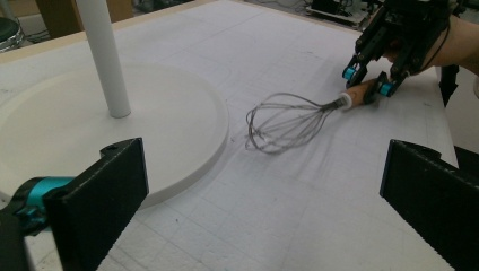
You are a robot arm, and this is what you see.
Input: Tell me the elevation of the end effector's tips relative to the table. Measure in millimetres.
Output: 82
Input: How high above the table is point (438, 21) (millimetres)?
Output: 106
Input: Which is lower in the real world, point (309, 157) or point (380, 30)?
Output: point (309, 157)
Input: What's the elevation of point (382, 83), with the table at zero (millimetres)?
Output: 36
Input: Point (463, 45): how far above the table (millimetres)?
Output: 79
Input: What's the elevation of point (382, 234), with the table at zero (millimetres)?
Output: 0
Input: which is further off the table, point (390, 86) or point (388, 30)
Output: point (388, 30)
